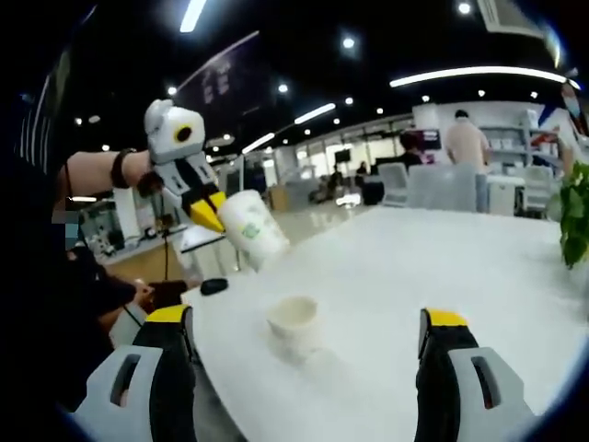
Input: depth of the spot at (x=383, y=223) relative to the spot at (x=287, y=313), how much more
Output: Estimated 628 millimeters.
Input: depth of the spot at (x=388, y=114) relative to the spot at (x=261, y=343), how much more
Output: Estimated 4300 millimeters.
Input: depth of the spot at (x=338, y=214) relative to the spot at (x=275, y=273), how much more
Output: Estimated 3992 millimeters.
